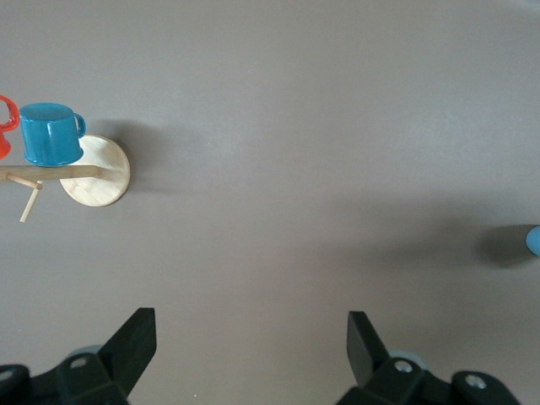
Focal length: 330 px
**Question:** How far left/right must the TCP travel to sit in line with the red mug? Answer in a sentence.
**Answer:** The lateral shift required before the jaws line up with the red mug is 29 cm to the left.

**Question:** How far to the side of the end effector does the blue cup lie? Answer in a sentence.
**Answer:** Laterally, the blue cup lies away from the gripper tips by 29 cm to the left.

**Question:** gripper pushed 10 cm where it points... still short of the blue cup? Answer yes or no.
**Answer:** Yes.

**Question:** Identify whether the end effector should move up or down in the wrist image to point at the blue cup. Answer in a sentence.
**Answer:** Aiming the end effector at the blue cup requires, in the camera image, a move up.

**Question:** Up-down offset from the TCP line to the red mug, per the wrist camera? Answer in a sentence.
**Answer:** Measured in the wrist cam image, the red mug's vertical distance from the end effector's aim line is 14 cm up.

